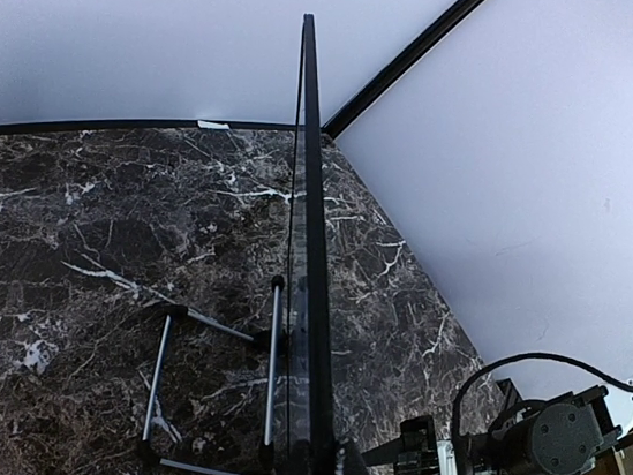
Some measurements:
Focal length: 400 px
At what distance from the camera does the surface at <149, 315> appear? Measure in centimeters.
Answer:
34.9 centimeters
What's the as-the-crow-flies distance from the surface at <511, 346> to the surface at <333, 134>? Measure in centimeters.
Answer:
64.7 centimeters
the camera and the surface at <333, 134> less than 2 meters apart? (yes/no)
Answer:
yes
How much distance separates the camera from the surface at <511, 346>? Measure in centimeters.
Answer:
79.2 centimeters
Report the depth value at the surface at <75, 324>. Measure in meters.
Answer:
0.292 meters
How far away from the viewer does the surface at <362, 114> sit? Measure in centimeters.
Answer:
90.8 centimeters
